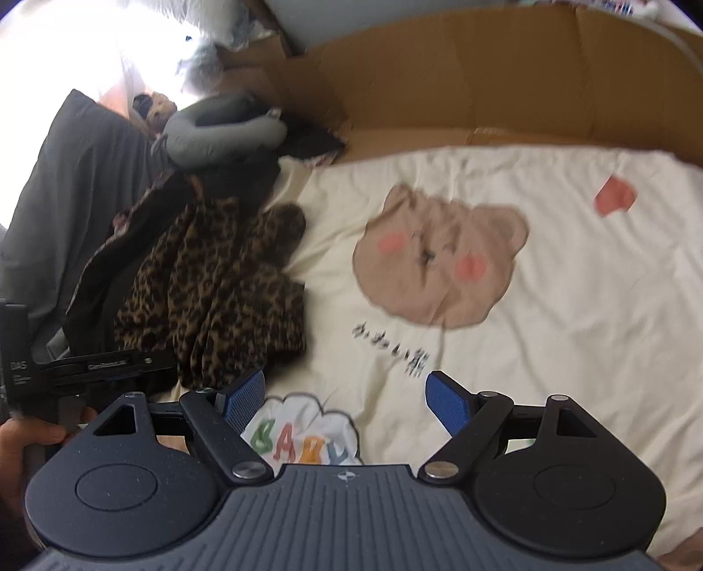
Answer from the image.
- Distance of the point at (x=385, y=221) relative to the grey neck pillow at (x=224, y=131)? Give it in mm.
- It's about 389 mm.
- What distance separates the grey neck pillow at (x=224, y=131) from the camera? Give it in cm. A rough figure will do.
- I'd estimate 55 cm.
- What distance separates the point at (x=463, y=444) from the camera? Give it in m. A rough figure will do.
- 0.07 m, roughly.
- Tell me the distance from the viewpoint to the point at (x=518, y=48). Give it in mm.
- 310 mm from the camera.
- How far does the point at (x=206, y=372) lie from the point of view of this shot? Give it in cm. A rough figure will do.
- Depth: 35 cm.
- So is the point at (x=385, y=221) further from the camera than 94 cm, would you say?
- no
